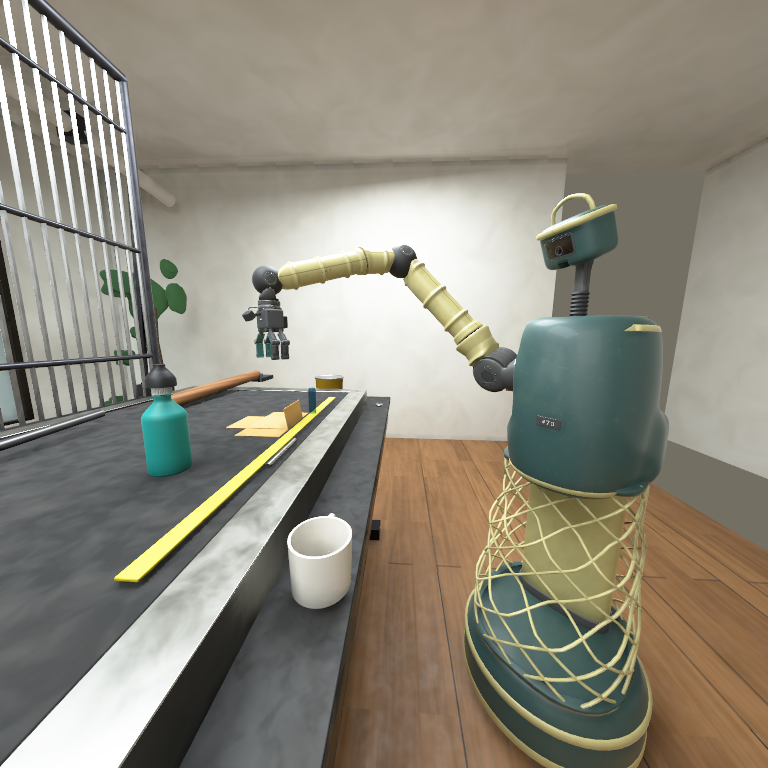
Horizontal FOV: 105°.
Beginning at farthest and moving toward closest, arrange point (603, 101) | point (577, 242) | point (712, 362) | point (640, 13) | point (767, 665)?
point (712, 362) > point (603, 101) > point (640, 13) > point (767, 665) > point (577, 242)

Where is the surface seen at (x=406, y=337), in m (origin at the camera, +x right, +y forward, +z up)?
(0.256, 3.320, 0.529)

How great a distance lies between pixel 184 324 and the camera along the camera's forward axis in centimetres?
344.9

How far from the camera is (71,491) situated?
0.53 meters

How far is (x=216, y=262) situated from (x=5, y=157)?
1635 millimetres

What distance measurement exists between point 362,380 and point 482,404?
142.7 centimetres

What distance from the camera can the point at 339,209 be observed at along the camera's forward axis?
3.14 meters

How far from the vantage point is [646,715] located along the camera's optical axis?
82.9cm

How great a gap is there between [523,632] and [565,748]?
0.25 m

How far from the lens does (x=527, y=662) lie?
2.959 ft

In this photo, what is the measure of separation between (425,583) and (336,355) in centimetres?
247.8

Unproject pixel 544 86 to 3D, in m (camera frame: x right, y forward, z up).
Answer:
(1.158, 2.105, 2.147)

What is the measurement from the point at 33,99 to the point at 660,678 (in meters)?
4.73

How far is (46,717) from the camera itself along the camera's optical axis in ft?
0.71

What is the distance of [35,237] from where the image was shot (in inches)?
105.09

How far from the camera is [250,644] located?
1.135ft

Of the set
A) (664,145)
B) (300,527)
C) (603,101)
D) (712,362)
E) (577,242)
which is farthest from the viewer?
(712,362)

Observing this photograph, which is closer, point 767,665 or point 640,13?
point 767,665

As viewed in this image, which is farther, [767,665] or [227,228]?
[227,228]

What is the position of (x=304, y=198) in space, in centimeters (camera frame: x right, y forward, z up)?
(-85.8, 314.6, 200.2)

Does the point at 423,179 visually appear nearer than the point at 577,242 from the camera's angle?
No

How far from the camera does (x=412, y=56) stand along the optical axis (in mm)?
1887

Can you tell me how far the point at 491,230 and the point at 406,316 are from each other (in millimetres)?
1253
